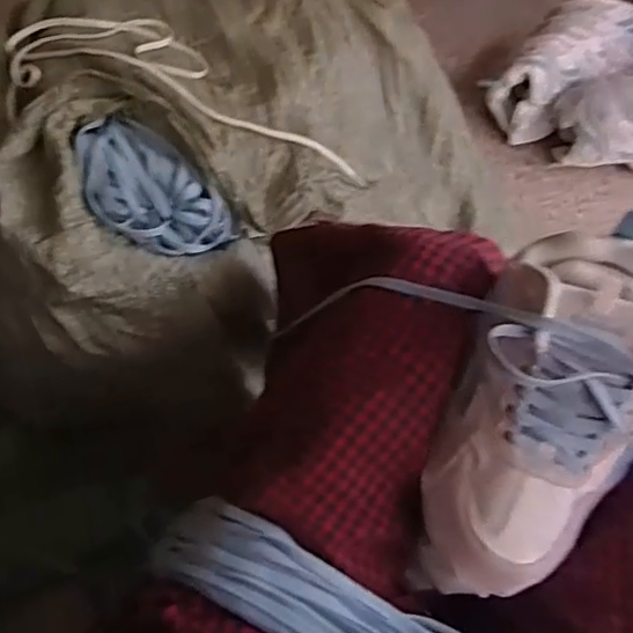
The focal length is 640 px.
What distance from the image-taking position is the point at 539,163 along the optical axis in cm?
120.1

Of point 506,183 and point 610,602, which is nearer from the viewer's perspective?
point 610,602

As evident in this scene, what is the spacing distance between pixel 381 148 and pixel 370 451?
52.8 cm

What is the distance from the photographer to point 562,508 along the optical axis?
0.41 meters

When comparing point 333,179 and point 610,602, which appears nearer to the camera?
point 610,602

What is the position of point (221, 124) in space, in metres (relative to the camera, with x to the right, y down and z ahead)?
(-0.105, -0.208, 0.693)

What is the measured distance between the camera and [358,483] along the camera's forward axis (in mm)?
426

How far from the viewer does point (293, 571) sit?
39.5cm

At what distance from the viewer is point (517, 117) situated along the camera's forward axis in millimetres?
1175

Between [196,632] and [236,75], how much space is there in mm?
596

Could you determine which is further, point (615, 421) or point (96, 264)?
point (96, 264)

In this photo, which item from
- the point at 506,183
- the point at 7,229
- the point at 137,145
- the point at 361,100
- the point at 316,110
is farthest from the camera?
the point at 506,183

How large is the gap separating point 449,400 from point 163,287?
0.906 feet

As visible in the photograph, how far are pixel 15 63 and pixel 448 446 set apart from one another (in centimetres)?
56.8

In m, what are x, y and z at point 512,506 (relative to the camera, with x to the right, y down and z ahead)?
(0.113, 0.113, 0.403)

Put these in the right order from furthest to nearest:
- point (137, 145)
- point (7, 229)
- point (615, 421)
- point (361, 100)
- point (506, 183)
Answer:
point (506, 183) > point (361, 100) > point (137, 145) > point (7, 229) > point (615, 421)

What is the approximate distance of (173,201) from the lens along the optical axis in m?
0.59

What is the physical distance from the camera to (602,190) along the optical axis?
1172mm

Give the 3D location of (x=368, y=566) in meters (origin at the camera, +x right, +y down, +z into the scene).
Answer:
(0.031, 0.162, 0.423)

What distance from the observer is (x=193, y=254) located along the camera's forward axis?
23.94 inches

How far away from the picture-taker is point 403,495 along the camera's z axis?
0.45 m

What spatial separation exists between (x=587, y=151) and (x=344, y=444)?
2.838 feet

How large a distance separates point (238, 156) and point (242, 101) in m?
0.07
